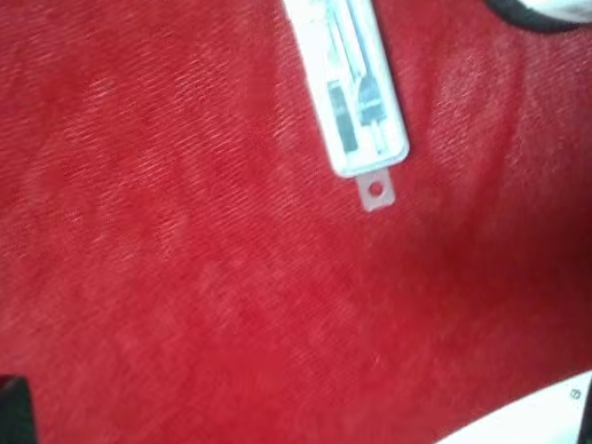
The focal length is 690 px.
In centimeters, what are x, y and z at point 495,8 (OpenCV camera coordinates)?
(8.9, -9.6, 31.9)

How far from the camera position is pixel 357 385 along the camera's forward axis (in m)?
0.352

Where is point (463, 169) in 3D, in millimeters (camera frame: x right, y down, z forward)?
(81, -25, 338)

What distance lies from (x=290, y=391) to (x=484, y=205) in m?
0.134

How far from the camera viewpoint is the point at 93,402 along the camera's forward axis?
1.116ft

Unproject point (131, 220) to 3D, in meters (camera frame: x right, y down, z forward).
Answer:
(-0.078, -0.001, 0.327)

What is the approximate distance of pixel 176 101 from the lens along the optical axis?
0.320 meters

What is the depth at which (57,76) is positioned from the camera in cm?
31.3

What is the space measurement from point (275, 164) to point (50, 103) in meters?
0.104

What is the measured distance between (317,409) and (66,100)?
0.192 meters

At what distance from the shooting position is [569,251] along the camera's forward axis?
1.150 ft

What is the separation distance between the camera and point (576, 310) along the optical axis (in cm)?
35.7

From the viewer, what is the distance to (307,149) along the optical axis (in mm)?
329

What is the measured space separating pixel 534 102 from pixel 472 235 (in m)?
0.069

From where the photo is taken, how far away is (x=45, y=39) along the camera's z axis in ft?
1.016

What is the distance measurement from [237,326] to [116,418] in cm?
7.6

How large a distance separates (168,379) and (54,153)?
121 mm

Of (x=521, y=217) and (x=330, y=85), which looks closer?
(x=330, y=85)

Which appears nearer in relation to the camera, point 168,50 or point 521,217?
point 168,50

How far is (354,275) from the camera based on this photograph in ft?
1.122
